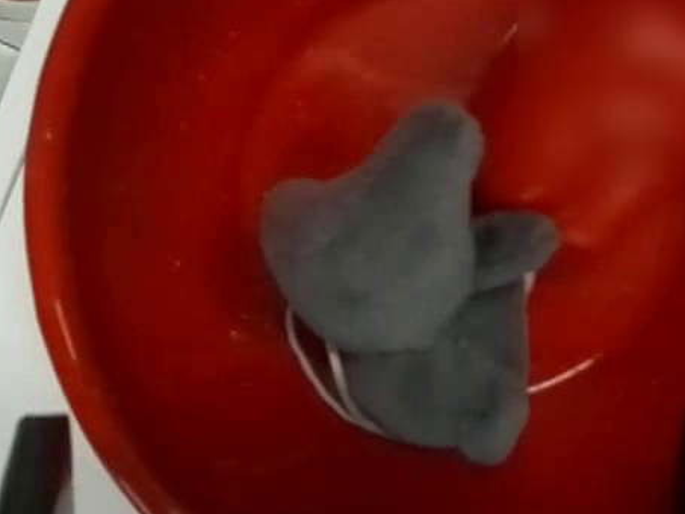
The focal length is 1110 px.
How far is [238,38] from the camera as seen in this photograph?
0.664 feet

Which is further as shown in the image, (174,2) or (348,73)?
(348,73)

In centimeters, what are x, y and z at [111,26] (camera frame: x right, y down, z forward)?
(-3.7, -3.6, 17.4)

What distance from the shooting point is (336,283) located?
198mm

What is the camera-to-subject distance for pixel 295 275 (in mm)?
204

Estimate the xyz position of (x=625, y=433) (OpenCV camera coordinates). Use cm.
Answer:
(5.4, 3.4, 22.2)

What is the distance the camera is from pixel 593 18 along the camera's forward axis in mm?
219

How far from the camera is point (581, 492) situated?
0.717 feet

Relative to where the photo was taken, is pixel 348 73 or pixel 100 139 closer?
pixel 100 139

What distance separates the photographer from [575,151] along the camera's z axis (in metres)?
0.22

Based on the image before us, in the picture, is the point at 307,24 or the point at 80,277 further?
the point at 307,24

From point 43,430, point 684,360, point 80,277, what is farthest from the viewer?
point 684,360

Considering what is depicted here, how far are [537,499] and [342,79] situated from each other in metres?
0.09

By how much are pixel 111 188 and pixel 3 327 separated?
0.07 meters

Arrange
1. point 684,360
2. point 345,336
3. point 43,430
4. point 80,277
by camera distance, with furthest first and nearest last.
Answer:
point 684,360, point 345,336, point 80,277, point 43,430

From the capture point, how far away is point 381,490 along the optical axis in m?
0.21

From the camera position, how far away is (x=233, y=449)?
20.5 centimetres

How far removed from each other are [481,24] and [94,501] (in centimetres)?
13.5

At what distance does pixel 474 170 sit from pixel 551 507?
2.69 inches

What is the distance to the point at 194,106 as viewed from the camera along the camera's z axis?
202 mm

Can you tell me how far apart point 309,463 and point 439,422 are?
2.6cm

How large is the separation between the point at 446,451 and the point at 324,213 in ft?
0.18

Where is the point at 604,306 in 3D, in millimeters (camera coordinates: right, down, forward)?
(50, 10, 225)
